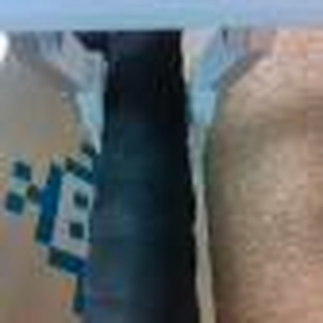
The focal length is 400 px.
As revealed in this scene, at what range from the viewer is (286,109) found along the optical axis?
29.3cm

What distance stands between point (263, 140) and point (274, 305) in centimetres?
11.5

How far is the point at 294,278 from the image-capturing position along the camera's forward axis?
0.759ft

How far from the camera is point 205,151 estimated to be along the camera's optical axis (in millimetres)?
324

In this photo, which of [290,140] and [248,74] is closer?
[290,140]

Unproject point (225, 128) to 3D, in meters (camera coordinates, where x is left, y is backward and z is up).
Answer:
(-0.047, -0.322, 0.027)

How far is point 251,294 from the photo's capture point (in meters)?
0.244

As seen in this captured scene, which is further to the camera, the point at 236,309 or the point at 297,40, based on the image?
the point at 297,40

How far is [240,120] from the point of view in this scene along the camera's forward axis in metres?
0.316

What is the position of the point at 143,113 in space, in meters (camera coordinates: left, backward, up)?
(0.008, -0.146, 0.018)

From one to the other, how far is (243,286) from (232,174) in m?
0.082

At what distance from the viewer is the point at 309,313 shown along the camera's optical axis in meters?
0.217

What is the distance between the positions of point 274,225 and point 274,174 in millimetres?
36

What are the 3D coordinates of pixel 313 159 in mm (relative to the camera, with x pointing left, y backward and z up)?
(-94, -259, 2)

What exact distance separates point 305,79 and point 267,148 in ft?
0.193

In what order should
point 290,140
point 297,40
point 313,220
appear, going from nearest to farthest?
1. point 313,220
2. point 290,140
3. point 297,40

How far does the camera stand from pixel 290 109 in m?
0.290

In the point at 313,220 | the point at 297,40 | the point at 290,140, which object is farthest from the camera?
the point at 297,40

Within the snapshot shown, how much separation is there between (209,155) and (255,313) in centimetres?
12.6

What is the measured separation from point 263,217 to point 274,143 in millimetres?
55

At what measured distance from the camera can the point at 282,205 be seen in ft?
0.846

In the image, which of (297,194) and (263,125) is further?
(263,125)

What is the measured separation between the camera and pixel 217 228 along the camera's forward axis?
0.282 metres
